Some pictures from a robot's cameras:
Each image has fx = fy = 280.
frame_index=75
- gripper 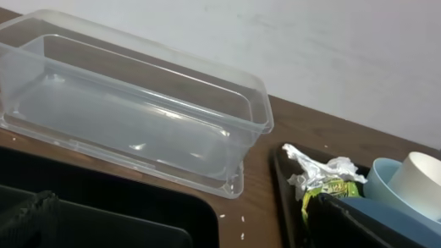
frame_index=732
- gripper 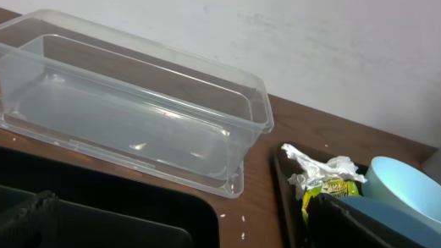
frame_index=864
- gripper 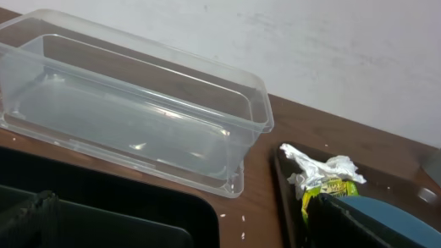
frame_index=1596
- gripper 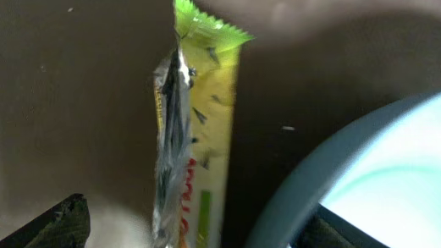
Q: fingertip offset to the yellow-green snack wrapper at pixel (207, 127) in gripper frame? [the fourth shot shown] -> In the tool frame, the yellow-green snack wrapper at pixel (207, 127) is offset from the fingertips by 0.4 inches right, 0.6 inches up and 1.2 inches forward.
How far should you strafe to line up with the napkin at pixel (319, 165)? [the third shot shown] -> I need to move sideways to line up with the napkin at pixel (319, 165), and the move is 7.0 inches right.
